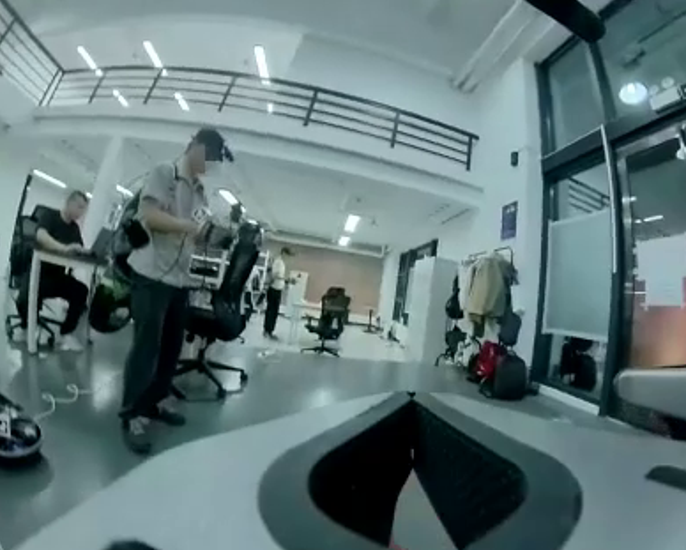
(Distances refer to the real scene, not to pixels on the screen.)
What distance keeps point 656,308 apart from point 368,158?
362.8 cm

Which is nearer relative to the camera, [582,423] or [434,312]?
[582,423]

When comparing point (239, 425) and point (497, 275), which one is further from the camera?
point (497, 275)

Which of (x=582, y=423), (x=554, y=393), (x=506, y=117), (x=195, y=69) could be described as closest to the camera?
(x=582, y=423)

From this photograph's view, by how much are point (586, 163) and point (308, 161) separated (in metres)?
3.387

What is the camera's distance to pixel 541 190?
2.534 metres

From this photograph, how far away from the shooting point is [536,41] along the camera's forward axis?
2285 mm

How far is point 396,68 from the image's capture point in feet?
12.599

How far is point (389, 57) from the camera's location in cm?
383.8

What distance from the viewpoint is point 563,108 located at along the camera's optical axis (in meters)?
2.298

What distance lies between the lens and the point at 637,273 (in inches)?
52.97

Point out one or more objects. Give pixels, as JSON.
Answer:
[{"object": "person", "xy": [168, 282]}]

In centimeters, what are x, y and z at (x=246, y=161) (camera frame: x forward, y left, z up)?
(376.6, 145.8, 162.3)

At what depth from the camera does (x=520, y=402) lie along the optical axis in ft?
6.621

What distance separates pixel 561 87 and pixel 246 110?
4481mm

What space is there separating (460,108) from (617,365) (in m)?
4.516

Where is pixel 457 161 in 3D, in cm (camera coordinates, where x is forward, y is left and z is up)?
(381.4, -178.5, 185.8)

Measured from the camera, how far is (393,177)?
3520 millimetres
